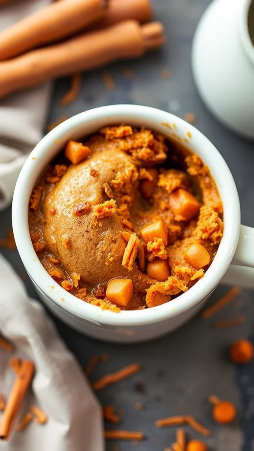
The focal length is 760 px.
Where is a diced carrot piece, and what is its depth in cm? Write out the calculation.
Position in the image: (183, 205)
Edges: (174, 191), (192, 218)
Apparent size = √((192 − 174)² + (218 − 191)²) = 32 px
Real size ≈ 1.2 cm
Depth = focal length × real size / apparent size = 760 × 1.2 / 32 = 28.5 cm
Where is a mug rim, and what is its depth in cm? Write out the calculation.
Position in the image: (158, 126)
Edges: (12, 214), (240, 214)
Apparent size = 240 − 12 = 228 px
Real size ≈ 8.2 cm
Depth = focal length × real size / apparent size = 760 × 8.2 / 228 = 27.3 cm
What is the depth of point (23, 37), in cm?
34.6
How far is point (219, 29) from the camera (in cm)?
32.4
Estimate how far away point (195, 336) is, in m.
0.366
